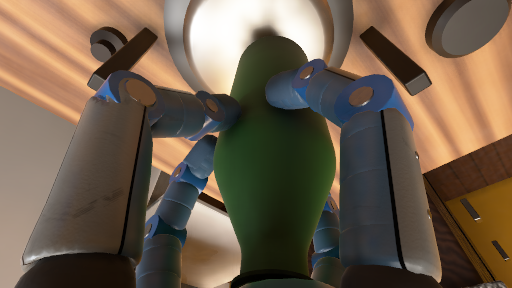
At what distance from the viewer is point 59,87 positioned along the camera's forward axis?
1.001 ft

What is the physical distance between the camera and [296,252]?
0.284ft

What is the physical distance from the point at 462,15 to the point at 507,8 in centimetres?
3.9

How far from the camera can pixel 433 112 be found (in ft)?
1.07

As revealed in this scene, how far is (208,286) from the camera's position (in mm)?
1192

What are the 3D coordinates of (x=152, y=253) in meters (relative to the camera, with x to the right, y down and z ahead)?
(-0.046, 0.048, 0.106)

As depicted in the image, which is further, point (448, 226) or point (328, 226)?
point (448, 226)

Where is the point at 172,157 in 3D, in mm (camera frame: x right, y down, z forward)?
(-136, 22, 390)

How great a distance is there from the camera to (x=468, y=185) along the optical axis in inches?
70.17

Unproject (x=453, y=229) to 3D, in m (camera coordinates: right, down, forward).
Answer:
(0.860, 0.372, 1.040)

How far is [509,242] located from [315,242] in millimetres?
2222

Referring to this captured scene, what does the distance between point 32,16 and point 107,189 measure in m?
0.32

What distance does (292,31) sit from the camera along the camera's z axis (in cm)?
20.9

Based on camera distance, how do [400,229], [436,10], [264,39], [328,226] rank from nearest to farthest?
[400,229]
[328,226]
[264,39]
[436,10]

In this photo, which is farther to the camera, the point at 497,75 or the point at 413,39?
the point at 497,75

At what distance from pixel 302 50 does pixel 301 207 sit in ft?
0.51

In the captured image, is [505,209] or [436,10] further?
[505,209]

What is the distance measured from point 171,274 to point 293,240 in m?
0.05

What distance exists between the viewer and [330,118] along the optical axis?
83mm

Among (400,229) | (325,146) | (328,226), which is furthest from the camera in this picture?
(328,226)

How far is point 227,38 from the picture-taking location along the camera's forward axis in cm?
21.3

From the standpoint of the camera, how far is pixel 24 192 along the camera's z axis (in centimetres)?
41.2

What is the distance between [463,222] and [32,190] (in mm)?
2413
